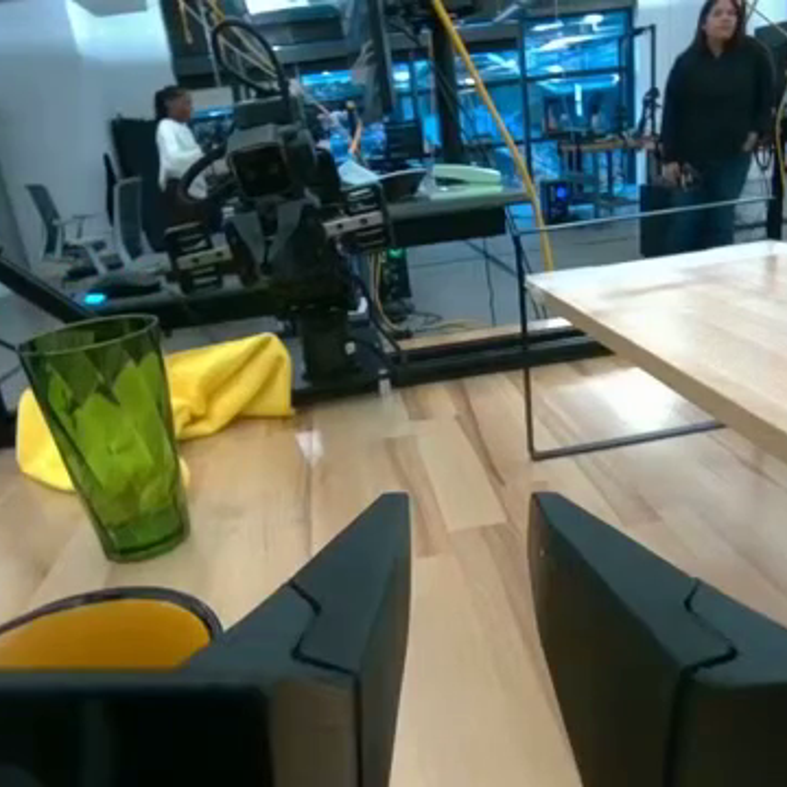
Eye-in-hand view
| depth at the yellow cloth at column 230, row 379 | 27.9 in |
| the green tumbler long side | 6.7 in |
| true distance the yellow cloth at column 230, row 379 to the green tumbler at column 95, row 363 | 10.4 in |
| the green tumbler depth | 17.5 in |
